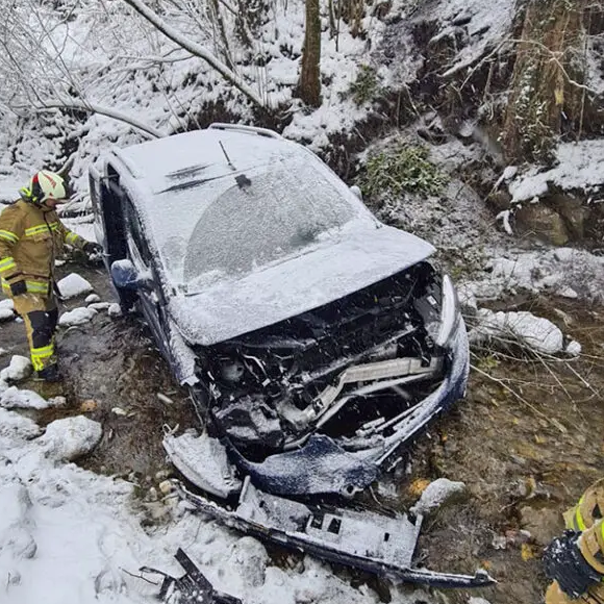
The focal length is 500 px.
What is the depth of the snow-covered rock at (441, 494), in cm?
279.1
